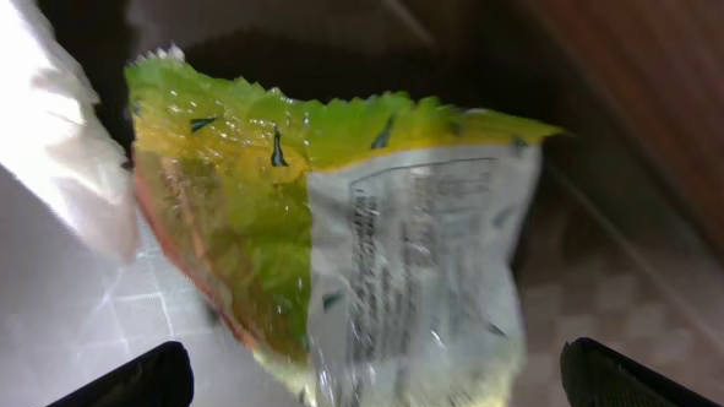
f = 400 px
Prompt: how much to nudge the hand left or right for the wrapper at pixel (335, 210)
Write numbers in words.
Response: left: six millimetres

Prompt: What is the distance between the camera and the wrapper at pixel (335, 210)? Write numbers in words.
Response: sixty-eight millimetres

Prompt: I'm the arm. In my wrist camera, how far is the wrapper at pixel (335, 210) above or below where I'm pointing? Write numbers in words.
Response: up: forty-four millimetres

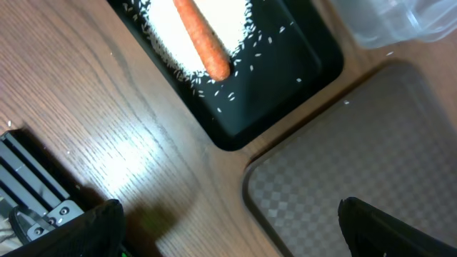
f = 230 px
Prompt: how much to nudge the hand left or right for the black tray at pixel (302, 56)
Write numbers in words.
Response: right: ninety-six millimetres

Prompt: What is the distance between the camera and the black tray at pixel (302, 56)? Write numbers in words.
Response: three hundred six millimetres

Prompt: I'm the arm. In my wrist camera, how far is the black tray at pixel (302, 56) above or below where I'm pointing? Write numbers in words.
Response: up: twenty-three millimetres

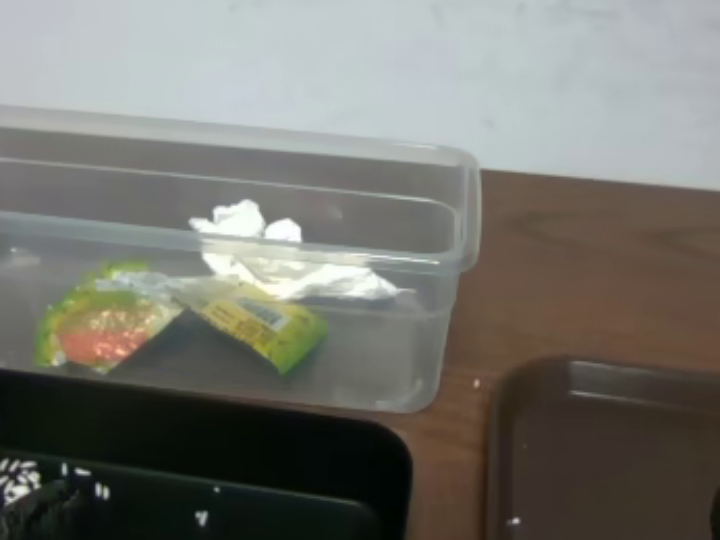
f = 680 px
Prompt: how much to nudge the hand left or right for the black tray at pixel (295, 476)
Write numbers in words.
Response: left: forty-four millimetres

Prompt: What is the distance between the camera and the black tray at pixel (295, 476)? Write numbers in words.
Response: two hundred ninety-one millimetres

